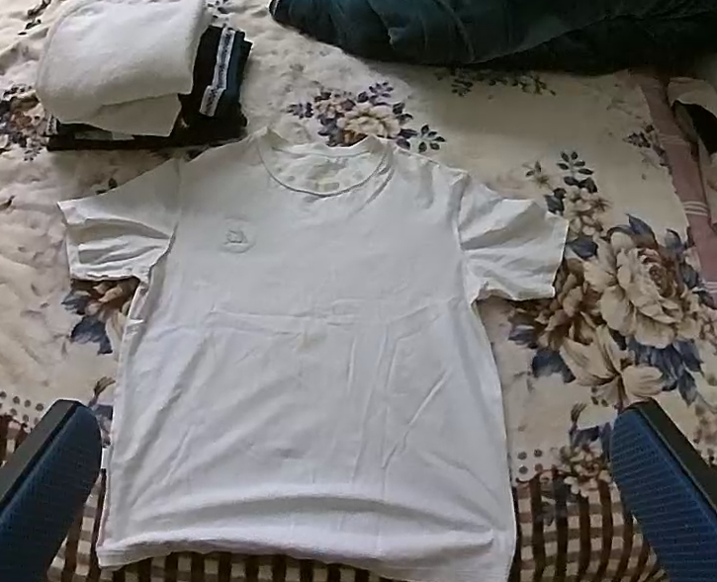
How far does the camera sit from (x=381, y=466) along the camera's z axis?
0.65 m

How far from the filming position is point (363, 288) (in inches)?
29.75

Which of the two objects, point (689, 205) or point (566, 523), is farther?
point (689, 205)

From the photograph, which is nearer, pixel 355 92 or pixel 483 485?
pixel 483 485

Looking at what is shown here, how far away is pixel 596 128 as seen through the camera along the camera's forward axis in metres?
0.92

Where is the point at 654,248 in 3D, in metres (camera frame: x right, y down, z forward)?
(0.435, -0.055, 0.823)

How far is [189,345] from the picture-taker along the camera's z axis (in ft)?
2.27

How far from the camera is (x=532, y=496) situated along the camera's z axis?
0.64 meters

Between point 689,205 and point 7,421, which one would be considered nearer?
point 7,421

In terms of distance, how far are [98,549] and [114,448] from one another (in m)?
0.12

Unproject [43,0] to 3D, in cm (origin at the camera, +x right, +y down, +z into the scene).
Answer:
(-62.1, -55.3, 97.5)

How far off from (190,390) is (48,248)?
295mm

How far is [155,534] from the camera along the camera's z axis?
0.58m

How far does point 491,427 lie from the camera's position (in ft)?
2.20

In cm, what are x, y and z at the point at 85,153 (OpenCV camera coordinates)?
(-40.9, -19.8, 83.1)

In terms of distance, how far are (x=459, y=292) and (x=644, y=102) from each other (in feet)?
1.77

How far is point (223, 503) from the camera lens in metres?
0.61

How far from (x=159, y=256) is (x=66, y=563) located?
1.297 feet

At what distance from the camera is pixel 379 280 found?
765mm

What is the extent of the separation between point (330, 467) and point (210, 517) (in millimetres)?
140

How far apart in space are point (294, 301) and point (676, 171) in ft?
2.16
